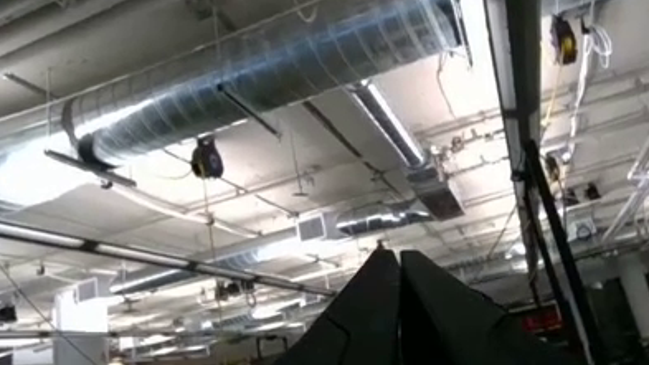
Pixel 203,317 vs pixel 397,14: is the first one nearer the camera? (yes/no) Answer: No.
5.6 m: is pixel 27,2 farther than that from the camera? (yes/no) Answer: No.
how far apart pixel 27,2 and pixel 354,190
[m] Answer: Straight line: 3.08 m.
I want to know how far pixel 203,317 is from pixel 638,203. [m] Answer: The distance is about 4.34 m.
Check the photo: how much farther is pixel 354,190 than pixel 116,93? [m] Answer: 2.03 m.
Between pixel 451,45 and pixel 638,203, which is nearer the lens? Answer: Pixel 451,45, I think.
